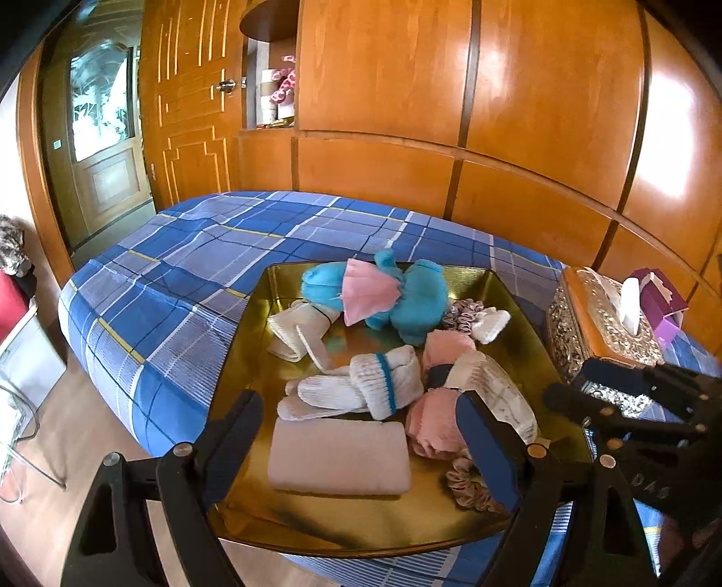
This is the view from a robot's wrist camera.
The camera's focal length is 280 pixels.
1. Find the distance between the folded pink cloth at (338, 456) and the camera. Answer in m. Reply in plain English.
The depth of the folded pink cloth at (338, 456) is 0.174m.
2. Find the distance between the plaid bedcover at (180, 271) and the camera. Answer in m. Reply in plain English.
The depth of the plaid bedcover at (180, 271) is 0.376m.
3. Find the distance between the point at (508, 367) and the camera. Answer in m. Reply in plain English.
The depth of the point at (508, 367) is 0.268m.
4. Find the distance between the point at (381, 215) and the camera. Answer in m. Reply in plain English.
The depth of the point at (381, 215) is 0.540m.
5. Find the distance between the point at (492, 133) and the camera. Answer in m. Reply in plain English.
The depth of the point at (492, 133) is 0.412m.
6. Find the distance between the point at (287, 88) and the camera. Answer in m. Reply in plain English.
The depth of the point at (287, 88) is 0.596m.
